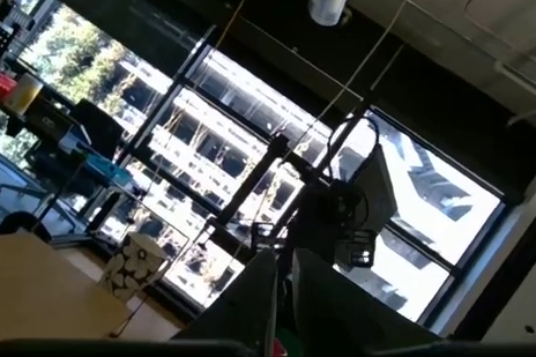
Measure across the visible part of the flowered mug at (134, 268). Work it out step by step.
True size ≈ 5.6 cm
Opposite edges: (118, 252), (148, 282)
Size in the image = √((148 − 118)² + (282 − 252)²) = 42 px
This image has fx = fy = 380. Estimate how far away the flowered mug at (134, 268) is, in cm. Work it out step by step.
Depth = focal length × true size / size in the image = 380 × 5.6 / 42 = 50.7 cm
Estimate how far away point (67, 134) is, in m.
2.018
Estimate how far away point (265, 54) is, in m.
3.204
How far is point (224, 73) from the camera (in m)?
3.311
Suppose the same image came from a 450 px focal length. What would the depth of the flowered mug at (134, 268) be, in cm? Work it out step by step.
Depth = focal length × true size / size in the image = 450 × 5.6 / 42 = 60.0 cm
